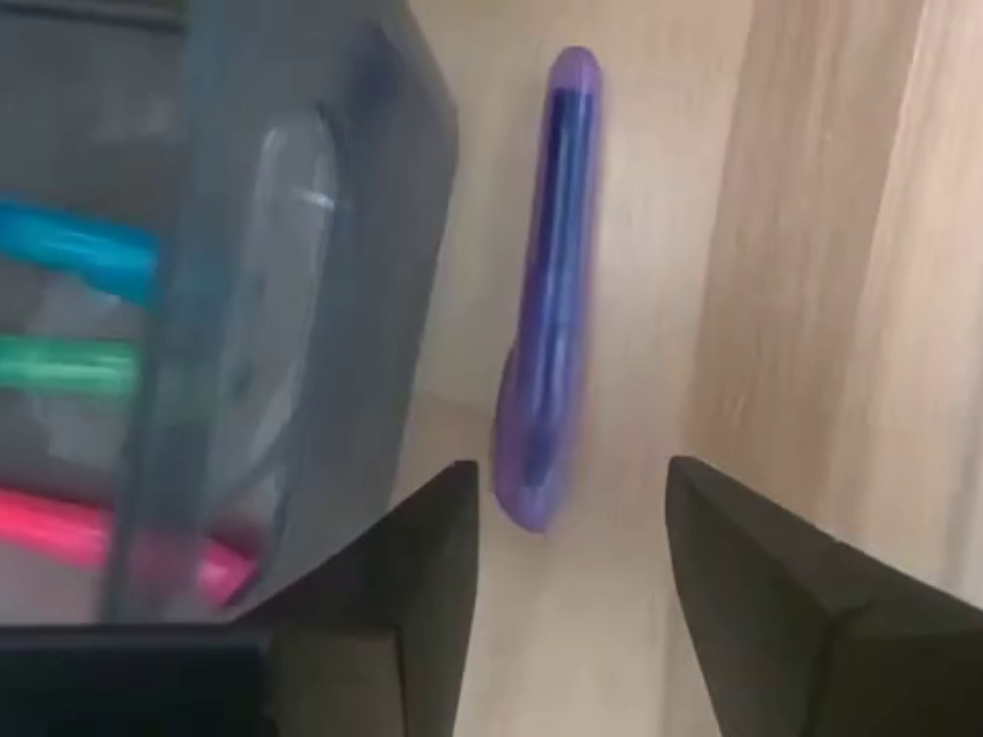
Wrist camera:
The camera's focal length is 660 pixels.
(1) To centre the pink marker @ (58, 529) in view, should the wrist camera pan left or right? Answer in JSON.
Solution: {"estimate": "left"}
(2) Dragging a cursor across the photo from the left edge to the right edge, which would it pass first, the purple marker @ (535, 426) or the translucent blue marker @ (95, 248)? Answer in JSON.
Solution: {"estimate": "the translucent blue marker"}
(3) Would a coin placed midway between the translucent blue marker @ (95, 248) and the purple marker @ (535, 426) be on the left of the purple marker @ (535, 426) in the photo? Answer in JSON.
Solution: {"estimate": "yes"}
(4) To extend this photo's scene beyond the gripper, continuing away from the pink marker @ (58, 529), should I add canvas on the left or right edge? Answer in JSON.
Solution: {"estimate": "right"}
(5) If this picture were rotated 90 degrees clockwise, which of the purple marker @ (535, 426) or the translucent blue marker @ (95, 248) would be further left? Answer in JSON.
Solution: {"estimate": "the purple marker"}
